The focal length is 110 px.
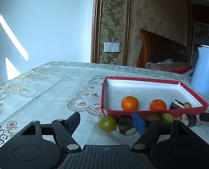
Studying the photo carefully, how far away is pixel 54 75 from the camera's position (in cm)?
48.5

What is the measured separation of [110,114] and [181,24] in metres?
2.742

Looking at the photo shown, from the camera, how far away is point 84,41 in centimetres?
90.8

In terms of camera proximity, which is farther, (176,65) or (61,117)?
(176,65)

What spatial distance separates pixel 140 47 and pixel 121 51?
0.368 m

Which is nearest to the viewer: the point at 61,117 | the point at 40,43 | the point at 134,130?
the point at 134,130

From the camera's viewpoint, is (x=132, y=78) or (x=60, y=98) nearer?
(x=60, y=98)

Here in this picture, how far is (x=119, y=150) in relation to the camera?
0.182ft

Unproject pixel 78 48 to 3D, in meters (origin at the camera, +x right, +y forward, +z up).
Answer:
(-0.222, 0.919, 0.308)

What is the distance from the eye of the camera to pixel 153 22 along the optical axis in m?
1.317

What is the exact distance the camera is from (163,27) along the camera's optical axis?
146.8cm

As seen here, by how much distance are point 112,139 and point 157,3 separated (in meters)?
1.886

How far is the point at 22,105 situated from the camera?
0.248 meters

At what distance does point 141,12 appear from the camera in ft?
3.760

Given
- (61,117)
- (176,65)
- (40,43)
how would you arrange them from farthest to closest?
(176,65), (40,43), (61,117)

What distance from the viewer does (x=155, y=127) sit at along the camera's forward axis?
0.260ft

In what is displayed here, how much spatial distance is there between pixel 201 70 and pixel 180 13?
231.7 centimetres

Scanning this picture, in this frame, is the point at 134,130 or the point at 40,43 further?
the point at 40,43

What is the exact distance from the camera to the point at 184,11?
5.818ft

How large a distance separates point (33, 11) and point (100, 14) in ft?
1.900

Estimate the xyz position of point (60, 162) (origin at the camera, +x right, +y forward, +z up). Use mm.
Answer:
(-23, 45, -40)

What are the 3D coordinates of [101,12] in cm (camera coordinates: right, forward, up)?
(-3.2, 85.1, 63.6)

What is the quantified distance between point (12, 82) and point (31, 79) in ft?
0.340
